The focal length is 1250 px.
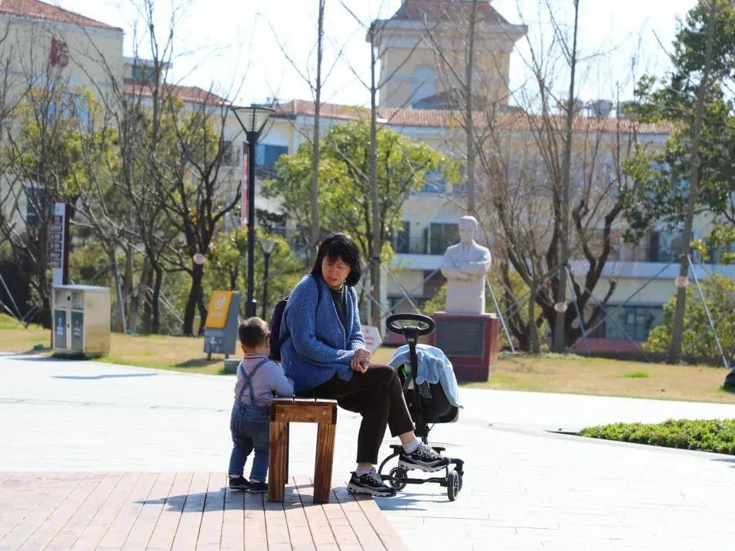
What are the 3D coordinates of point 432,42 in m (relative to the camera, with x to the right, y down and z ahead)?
(1.60, -5.76, 30.77)

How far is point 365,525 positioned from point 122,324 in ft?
98.3

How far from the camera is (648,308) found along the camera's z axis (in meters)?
55.5

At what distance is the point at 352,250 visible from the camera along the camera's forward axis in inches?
288

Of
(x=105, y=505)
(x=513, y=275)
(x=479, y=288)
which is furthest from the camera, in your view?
(x=513, y=275)

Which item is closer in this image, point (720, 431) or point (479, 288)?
point (720, 431)

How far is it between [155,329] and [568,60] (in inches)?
609

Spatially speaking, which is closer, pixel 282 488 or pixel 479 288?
pixel 282 488

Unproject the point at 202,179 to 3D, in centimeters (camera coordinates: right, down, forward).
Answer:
(-488, -284, 3695)

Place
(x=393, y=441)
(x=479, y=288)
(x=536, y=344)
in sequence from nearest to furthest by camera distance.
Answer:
(x=393, y=441)
(x=479, y=288)
(x=536, y=344)

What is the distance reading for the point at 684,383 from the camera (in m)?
20.8

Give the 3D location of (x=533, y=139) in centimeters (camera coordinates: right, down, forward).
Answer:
(502, -411, 3767)

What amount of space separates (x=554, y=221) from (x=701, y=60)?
557 centimetres

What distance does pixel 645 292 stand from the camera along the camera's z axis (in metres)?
56.1

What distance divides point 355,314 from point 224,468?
204 cm

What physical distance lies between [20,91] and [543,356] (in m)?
21.8

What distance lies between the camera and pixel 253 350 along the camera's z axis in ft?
24.1

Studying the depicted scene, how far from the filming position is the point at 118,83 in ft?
129

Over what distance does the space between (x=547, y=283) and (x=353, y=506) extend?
29.3 metres

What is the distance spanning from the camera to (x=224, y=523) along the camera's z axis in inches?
243

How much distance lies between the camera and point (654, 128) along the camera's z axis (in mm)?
52671

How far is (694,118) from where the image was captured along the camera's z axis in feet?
102

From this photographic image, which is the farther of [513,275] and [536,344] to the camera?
[513,275]
